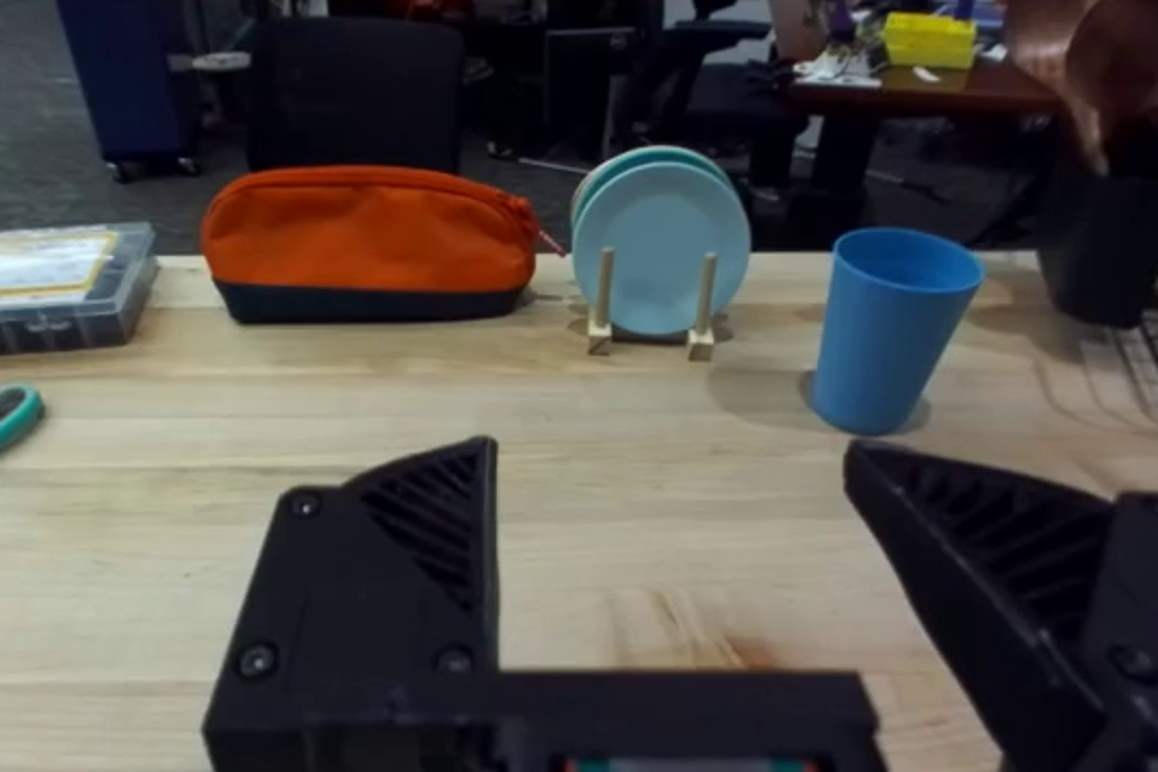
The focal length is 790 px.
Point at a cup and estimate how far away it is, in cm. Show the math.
Pixel: (890, 326)
Endpoints: (850, 434), (918, 231)
Apparent span = √((918 - 850)² + (434 - 231)²) = 214 px
True span ≈ 12.3 cm
Depth = focal length · true span / apparent span = 790 · 12.3 / 214 = 45.4 cm
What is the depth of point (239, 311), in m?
0.570
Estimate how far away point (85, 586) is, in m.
0.376
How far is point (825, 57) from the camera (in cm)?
163.0
